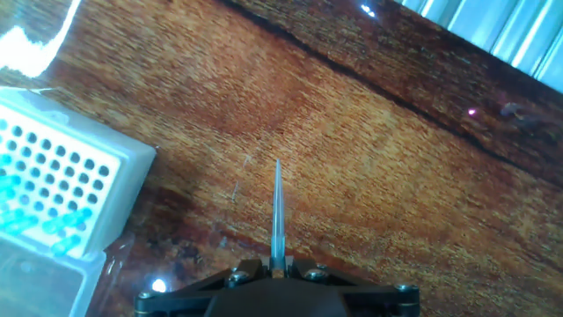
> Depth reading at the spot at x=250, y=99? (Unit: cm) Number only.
31.0
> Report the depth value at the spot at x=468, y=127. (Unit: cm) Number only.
30.6
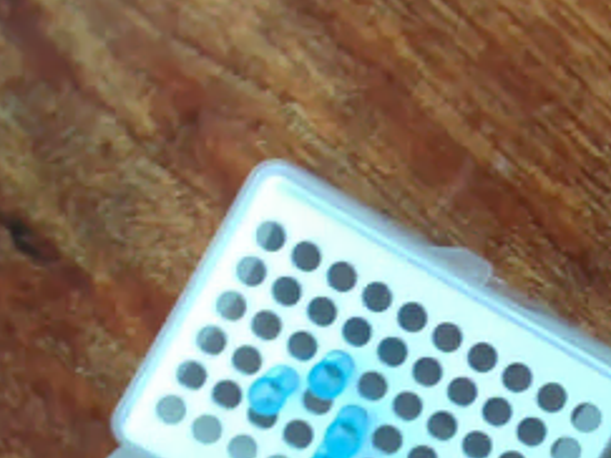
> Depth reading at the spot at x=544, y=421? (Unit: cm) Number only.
28.8
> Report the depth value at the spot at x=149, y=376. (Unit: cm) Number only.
30.5
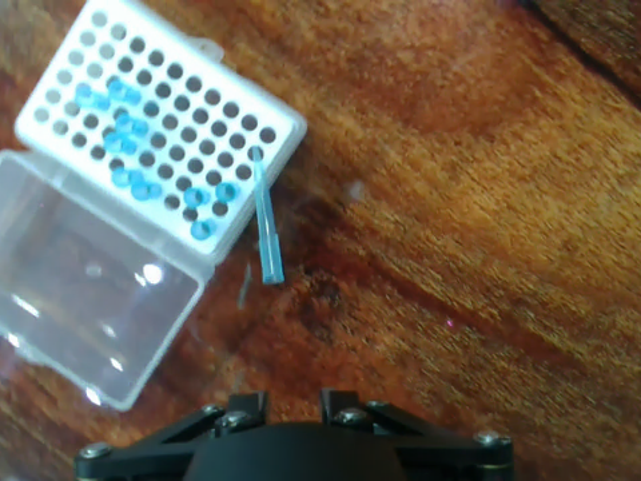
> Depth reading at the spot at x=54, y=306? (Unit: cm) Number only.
34.1
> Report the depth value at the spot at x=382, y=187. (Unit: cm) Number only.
32.5
